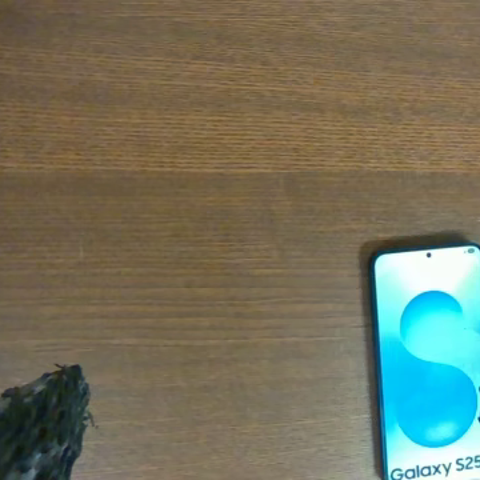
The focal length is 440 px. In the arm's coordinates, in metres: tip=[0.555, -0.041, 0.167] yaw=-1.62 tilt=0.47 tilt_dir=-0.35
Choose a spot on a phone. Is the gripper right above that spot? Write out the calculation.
Phone: pixel (430, 308)
Going straight down, the gripper lands at: (248, 293)
Error right in the picture ≈ 0.115 m
Error up in the picture ≈ -0.010 m
Picture right, in the arm's axes = (cos(yaw), sin(yaw)) = (cos(-1.62), sin(-1.62)) = (-0.049, -0.999)
Picture up, in the arm's axes = (-sin(yaw), cos(yaw)) = (0.999, -0.049)
Move = error right × picture right + error up × picture up = 0.115 × (-0.049, -0.999) + (-0.010) × (0.999, -0.049) = (-0.016, -0.114) m
Target = tip + move = (0.555, -0.041) + (-0.016, -0.114) = (0.539, -0.155) m
Length of the move = √((-0.016)² + (-0.114)²) = 0.115 m
Lined up (within 0.02 m)? 0.115 ≥ 0.02, so no
